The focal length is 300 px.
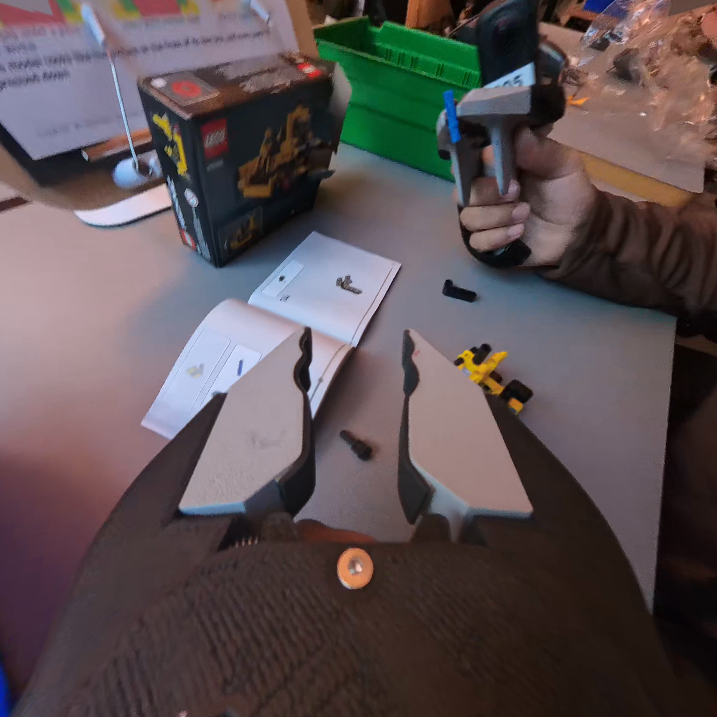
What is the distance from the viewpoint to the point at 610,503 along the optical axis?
199 mm

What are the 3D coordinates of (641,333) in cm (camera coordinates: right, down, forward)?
(27.8, -2.5, 29.6)

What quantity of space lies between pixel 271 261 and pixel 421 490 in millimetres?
272

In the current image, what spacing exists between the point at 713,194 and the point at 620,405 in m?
0.55

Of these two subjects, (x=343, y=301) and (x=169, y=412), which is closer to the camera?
(x=169, y=412)

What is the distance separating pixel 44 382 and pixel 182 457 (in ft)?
0.69

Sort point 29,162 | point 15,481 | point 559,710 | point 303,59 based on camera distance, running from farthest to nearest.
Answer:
point 303,59
point 29,162
point 15,481
point 559,710

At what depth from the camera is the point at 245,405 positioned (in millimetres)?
88

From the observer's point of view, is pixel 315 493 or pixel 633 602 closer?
pixel 633 602

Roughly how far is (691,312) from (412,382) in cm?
36.1

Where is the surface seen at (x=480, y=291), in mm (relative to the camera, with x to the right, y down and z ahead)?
(122, -67, 303)

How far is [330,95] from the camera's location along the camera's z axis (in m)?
0.26

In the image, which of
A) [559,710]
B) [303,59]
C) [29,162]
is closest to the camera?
[559,710]

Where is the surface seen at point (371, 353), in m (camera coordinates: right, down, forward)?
(0.010, -0.004, 0.245)

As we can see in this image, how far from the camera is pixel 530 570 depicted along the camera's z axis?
5.3 centimetres

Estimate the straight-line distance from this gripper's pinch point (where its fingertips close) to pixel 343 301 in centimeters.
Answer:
12.2

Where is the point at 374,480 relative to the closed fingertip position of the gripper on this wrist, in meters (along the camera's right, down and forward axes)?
(0.010, 0.092, 0.038)

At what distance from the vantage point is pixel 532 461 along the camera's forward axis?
0.236 ft

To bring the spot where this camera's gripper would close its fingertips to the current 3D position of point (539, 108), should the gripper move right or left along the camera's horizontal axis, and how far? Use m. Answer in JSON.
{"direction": "right", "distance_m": 0.122}

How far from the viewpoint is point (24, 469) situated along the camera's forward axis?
171 mm

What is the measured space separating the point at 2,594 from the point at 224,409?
6.72 inches

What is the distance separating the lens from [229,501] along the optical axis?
0.06 metres

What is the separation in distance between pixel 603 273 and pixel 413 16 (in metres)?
3.52

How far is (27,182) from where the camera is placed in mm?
191

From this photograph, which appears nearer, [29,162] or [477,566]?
[477,566]

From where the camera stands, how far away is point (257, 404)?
0.09 m

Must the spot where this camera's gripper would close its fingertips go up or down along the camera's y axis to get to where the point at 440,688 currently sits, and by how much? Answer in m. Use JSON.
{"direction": "down", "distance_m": 0.057}
